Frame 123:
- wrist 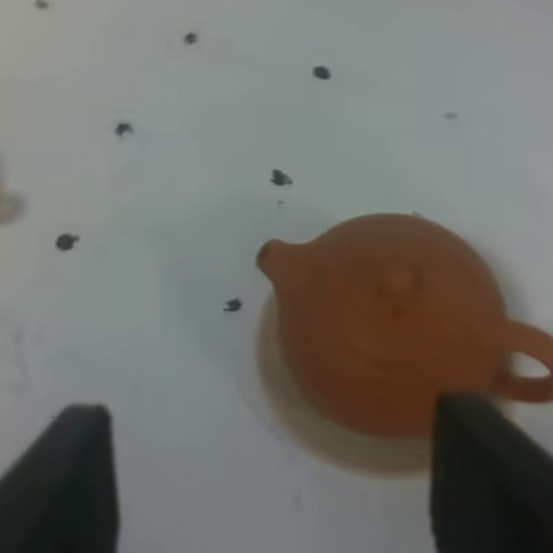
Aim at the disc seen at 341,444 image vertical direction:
down
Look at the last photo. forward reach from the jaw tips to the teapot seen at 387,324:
16.1 cm
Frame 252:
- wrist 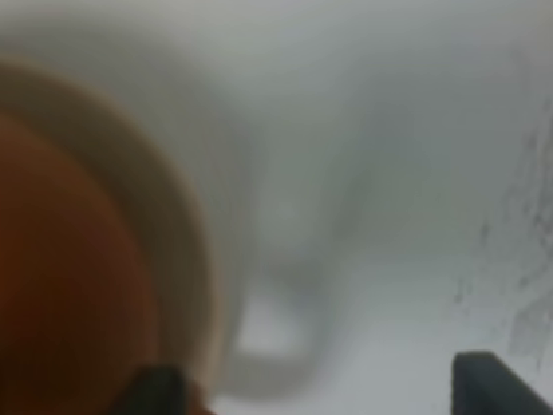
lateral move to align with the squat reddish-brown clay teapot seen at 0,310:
left 4.7 cm
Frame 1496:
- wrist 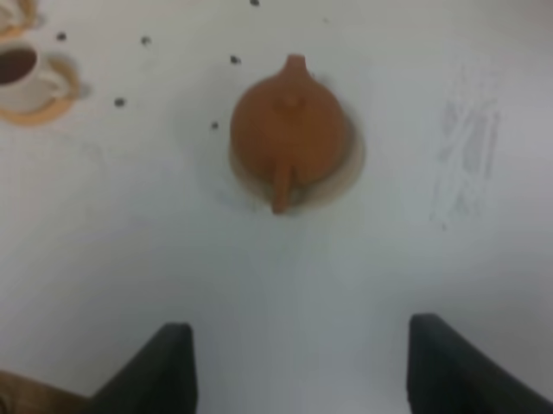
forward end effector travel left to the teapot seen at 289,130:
25.7 cm
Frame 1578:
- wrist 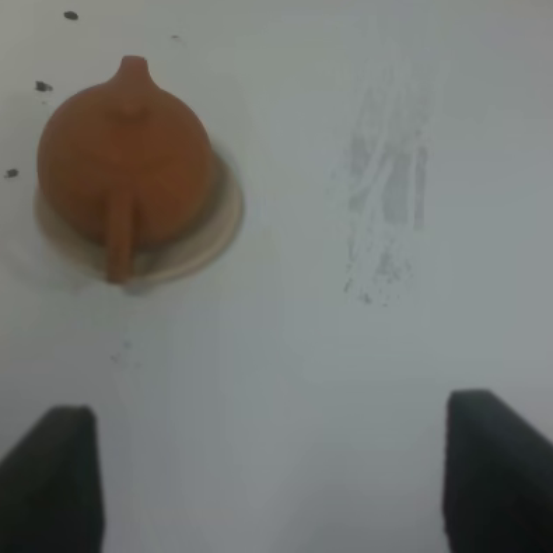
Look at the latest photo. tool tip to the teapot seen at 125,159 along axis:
27.9 cm
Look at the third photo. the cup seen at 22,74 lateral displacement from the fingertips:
left 20.5 cm
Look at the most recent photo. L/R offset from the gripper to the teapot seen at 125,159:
left 5.4 cm
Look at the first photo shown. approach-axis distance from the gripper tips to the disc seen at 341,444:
18.2 cm
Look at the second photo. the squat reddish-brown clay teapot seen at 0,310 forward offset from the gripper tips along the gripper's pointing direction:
0.8 cm
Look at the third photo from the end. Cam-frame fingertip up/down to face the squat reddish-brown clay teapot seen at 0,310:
up
